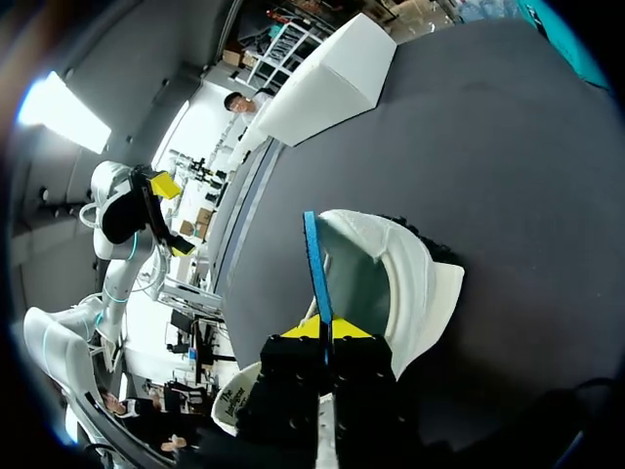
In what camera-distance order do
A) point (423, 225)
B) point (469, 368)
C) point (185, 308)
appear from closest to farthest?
1. point (469, 368)
2. point (423, 225)
3. point (185, 308)

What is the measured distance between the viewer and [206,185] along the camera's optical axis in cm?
346.0

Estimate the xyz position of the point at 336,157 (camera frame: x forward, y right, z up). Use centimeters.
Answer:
(37.5, 1.8, 16.0)

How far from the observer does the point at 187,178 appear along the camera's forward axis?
172.6 centimetres

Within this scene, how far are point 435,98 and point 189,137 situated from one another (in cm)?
487.7

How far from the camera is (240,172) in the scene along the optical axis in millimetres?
1614

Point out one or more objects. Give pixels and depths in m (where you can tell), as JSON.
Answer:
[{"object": "shoe", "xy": [415, 283], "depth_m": 0.106}, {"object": "insole", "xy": [314, 265]}]

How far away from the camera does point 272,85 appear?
3.595 meters

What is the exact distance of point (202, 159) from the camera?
1.215 metres

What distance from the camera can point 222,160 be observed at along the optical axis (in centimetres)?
350.9

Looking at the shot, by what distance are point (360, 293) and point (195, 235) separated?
438.4cm

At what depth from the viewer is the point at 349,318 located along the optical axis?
0.135 meters

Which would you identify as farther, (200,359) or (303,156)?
(200,359)

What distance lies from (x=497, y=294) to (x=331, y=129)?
0.463 meters

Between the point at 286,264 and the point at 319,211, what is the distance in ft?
0.406

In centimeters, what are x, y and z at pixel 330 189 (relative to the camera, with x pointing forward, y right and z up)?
(35.6, 0.6, 9.1)

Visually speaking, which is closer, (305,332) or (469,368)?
(305,332)

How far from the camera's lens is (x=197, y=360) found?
1204 millimetres
